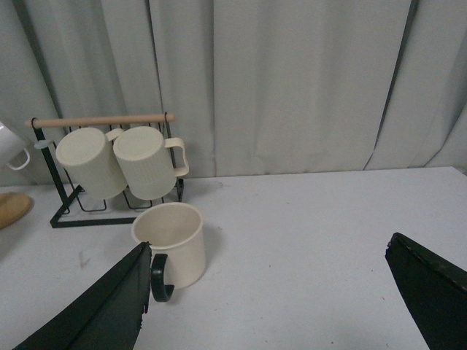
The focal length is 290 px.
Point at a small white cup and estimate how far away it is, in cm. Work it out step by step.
Location: (171, 226)
Opposite edges: (153, 207), (201, 275)
Apparent span = sqrt((201 - 153)^2 + (275 - 207)^2) = 83 px
True span: about 11.7 cm
Distance = focal length * true span / apparent span = 290 * 11.7 / 83 = 40.9 cm
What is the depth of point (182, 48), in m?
0.476
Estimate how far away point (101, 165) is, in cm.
42.7
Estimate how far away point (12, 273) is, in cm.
42.3
